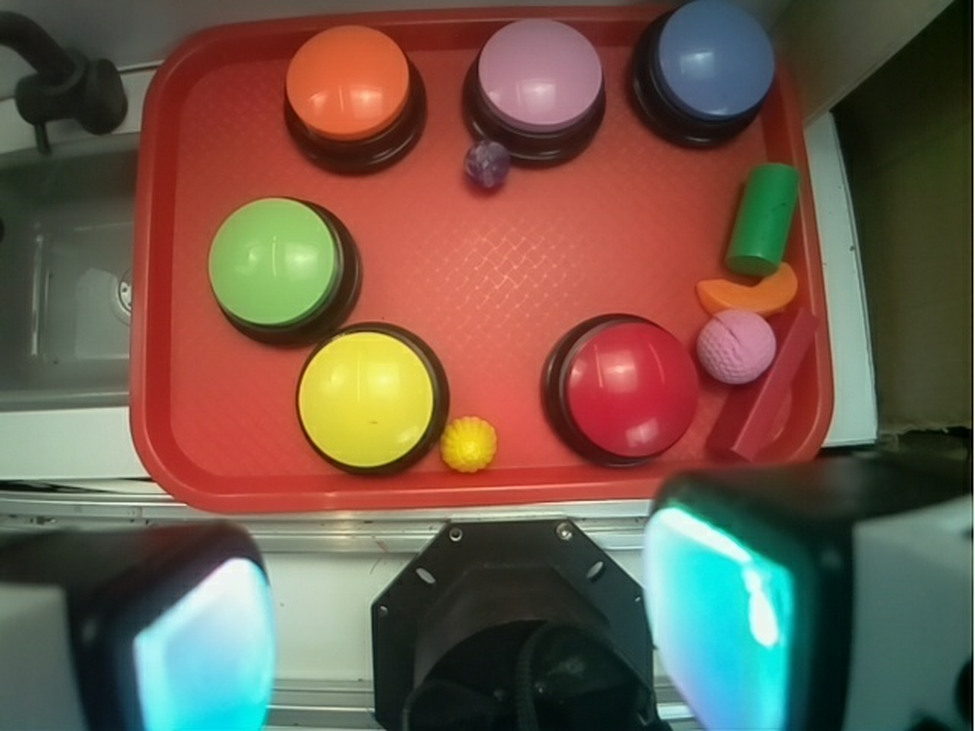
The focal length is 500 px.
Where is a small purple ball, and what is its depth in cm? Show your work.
Location: (489, 160)
Opposite edges: (477, 183), (497, 143)
Span in pixels = sqrt((497 - 477)**2 + (183 - 143)**2) = 45 px
True span ~ 2.4 cm
Distance = focal length * true span / span in pixels = 500 * 2.4 / 45 = 26.7 cm
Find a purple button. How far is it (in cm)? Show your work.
Location: (540, 69)
Opposite edges: (479, 76), (602, 76)
Span in pixels = 602 - 479 = 123 px
True span ~ 7.0 cm
Distance = focal length * true span / span in pixels = 500 * 7.0 / 123 = 28.5 cm
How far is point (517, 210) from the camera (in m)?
0.300
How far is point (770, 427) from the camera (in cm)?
26.8
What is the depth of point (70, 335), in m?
0.293
